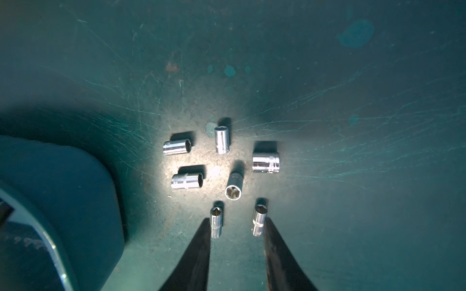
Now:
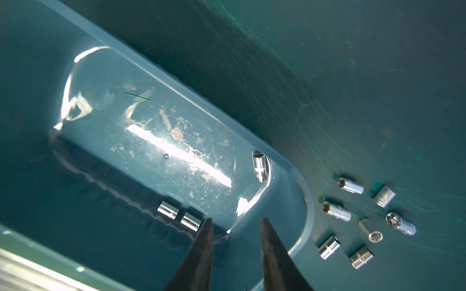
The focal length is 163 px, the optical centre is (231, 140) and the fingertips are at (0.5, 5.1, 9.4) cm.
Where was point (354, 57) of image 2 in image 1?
[79, 15]
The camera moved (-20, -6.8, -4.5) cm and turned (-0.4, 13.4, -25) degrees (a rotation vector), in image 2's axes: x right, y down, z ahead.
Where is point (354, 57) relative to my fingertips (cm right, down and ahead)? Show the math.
Same point in image 1: (79, 15)
Lens distortion: small
Without the rotation = (79, 15) rotated by (0.4, -13.4, 25) degrees = (83, -94)
Parallax in x = 83 - 354 = -271 px
Pixels from centre = 83 - 231 = -148 px
Depth = (focal length * move right - pixels from centre * move ahead) / parallax = (163 * (-20) - (-148) * (-4.5)) / (-271) = (-3260 - 666) / (-271) = -3926 / (-271) = 14.5 cm
Right of the camera ~ 10.9 cm
Down from the camera ~ -6.9 cm
Offset = (right, down, depth) - fingertips = (10.9, -6.9, 14.5) - (0.5, 5.1, 9.4) = (10.4, -12.0, 5.1) cm
Between the fingers? no
